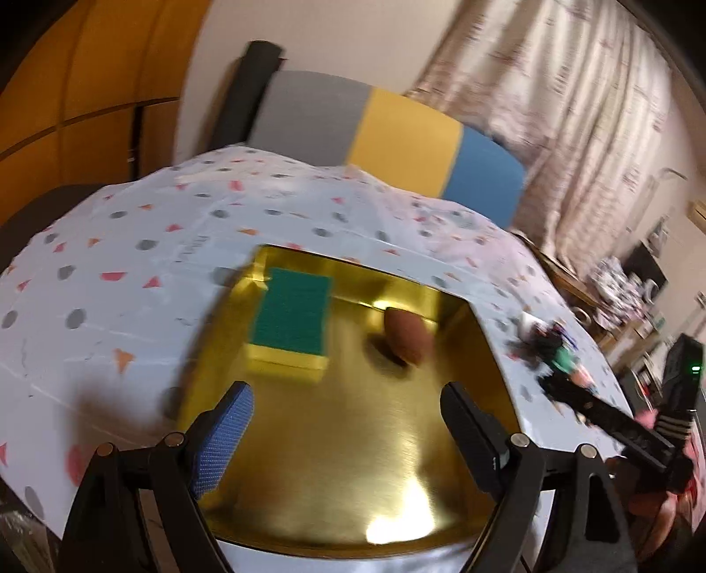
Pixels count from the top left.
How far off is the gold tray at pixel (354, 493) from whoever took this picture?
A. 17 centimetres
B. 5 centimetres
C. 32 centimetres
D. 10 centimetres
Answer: A
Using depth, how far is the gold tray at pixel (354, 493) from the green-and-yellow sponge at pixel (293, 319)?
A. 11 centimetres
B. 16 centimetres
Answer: B
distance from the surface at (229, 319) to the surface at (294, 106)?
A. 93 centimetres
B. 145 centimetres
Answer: A
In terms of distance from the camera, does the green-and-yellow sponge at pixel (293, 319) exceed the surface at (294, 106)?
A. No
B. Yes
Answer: A
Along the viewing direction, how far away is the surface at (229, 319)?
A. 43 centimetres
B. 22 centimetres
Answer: B
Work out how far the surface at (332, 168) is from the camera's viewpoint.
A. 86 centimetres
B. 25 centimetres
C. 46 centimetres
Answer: A
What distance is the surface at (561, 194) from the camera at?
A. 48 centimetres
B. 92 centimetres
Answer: B
